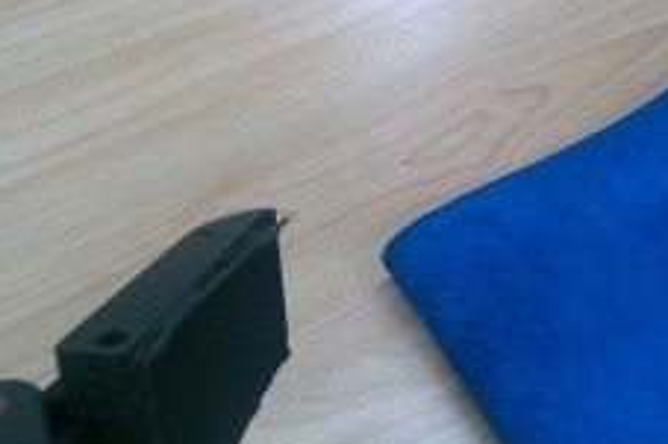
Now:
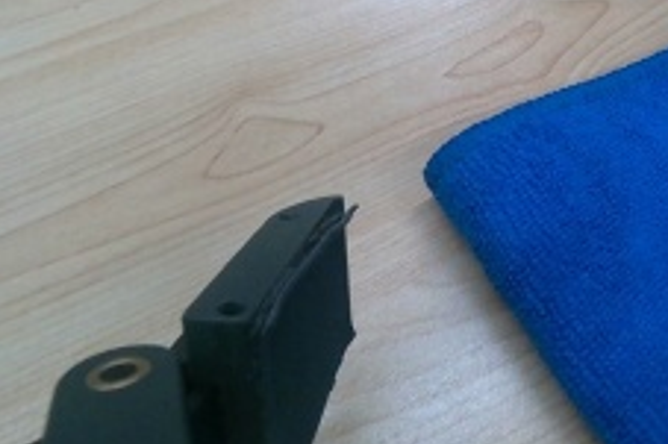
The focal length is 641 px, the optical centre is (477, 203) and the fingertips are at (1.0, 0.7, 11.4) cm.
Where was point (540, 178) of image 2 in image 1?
[480, 260]
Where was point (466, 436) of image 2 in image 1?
out of view
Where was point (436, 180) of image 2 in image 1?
[391, 265]
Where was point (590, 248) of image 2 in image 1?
[523, 320]
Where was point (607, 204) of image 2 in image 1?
[541, 278]
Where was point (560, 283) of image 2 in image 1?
[496, 352]
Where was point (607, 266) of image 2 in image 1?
[539, 334]
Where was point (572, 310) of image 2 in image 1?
[507, 375]
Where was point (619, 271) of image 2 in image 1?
[550, 338]
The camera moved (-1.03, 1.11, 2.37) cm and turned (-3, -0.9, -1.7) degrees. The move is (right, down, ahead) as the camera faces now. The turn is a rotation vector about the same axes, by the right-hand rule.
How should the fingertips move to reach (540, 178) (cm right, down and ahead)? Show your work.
Same point in image 1: (480, 260)
Lens distortion: small
Without the rotation = (480, 260) rotated by (3, 0.9, 1.7) degrees = (489, 227)
Parallax in x = 489 − 540 = -51 px
Pixels from centre = 489 − 477 = 12 px
Depth = (focal length × move right − pixels from centre × move ahead) ÷ parallax = (641 × (-1.03) − 12 × 2.37) ÷ (-51) = (-660.23 − 28.44) ÷ (-51) = -688.67 ÷ (-51) = 13.5 cm
Right of the camera = (x − centre x) × depth ÷ focal length = (540 − 477) × 13.5 ÷ 641 = 1.3 cm
Down from the camera = (y − centre y) × depth ÷ focal length = (178 − 203) × 13.5 ÷ 641 = -0.5 cm
Offset = (right, down, depth) − fingertips = (1.3, -0.5, 13.5) − (1.0, 0.7, 11.4) = (0.3, -1.2, 2.1) cm
Between the fingers? no
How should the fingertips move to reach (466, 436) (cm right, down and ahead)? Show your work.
Same point in image 1: out of view, so can't triangulate
Estimated depth ≈ 13.2 cm
Right of the camera = (x − centre x) × depth ÷ focal length = (466 − 477) × 13.2 ÷ 641 = -0.2 cm
Down from the camera = (y − centre y) × depth ÷ focal length = (436 − 203) × 13.2 ÷ 641 = 4.8 cm
Offset = (right, down, depth) − fingertips = (-0.2, 4.8, 13.2) − (1.0, 0.7, 11.4) = (-1.2, 4.1, 1.8) cm
Between the fingers? no
